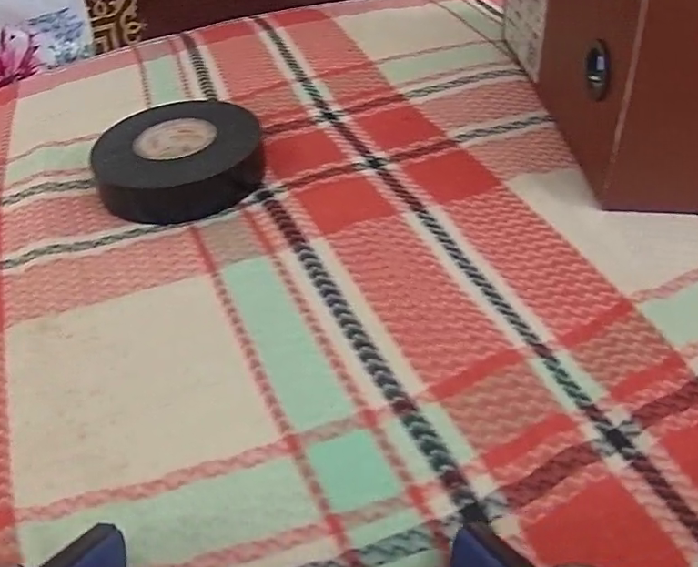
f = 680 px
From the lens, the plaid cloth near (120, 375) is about 7.8 inches away.
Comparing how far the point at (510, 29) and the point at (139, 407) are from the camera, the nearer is the point at (139, 407).
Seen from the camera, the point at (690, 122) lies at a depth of 9.0 inches.
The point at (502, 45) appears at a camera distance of 15.0 inches.
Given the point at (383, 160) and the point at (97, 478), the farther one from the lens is the point at (383, 160).
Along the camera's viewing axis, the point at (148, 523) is 6.2 inches out.
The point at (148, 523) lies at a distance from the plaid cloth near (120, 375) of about 2.2 inches.
